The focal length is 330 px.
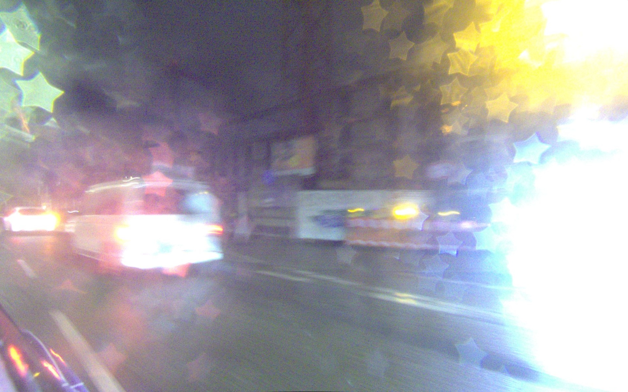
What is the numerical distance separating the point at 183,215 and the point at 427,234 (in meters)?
7.61

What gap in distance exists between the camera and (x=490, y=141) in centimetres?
1095

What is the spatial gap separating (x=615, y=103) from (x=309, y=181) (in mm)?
18141

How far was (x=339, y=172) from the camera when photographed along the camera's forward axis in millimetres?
21651

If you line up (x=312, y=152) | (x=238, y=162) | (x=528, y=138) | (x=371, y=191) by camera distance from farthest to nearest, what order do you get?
(x=238, y=162) > (x=371, y=191) > (x=312, y=152) > (x=528, y=138)

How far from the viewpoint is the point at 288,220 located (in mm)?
15769

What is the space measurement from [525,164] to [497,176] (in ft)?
10.2

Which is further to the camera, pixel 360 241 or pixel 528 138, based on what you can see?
pixel 528 138

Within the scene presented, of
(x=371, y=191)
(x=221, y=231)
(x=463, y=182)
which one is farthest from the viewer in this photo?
(x=371, y=191)

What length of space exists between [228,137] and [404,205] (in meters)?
22.7

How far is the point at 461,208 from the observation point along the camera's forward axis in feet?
34.4

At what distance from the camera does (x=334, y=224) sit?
11.9m

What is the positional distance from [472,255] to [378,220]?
300cm

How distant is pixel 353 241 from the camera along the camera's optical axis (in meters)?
11.1

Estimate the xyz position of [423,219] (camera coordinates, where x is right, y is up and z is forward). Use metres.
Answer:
(3.66, -0.76, 10.46)

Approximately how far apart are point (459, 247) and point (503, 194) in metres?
2.51

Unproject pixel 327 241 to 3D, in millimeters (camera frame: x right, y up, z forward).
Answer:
(714, -1757, 12561)

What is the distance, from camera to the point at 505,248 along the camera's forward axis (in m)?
10.7

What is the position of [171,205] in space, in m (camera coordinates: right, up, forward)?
(-2.47, -0.19, 5.85)

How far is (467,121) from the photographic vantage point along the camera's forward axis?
20.1m

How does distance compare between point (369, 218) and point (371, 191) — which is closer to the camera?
point (369, 218)

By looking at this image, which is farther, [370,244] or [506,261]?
[370,244]

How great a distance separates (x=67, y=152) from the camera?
124 feet
